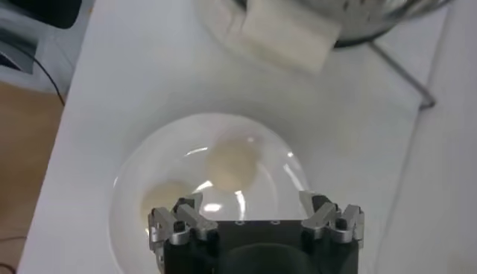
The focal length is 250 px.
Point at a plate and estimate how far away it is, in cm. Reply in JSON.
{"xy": [165, 164], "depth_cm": 37.9}
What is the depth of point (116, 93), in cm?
36.3
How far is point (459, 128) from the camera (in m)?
0.407
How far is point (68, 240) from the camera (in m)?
0.359
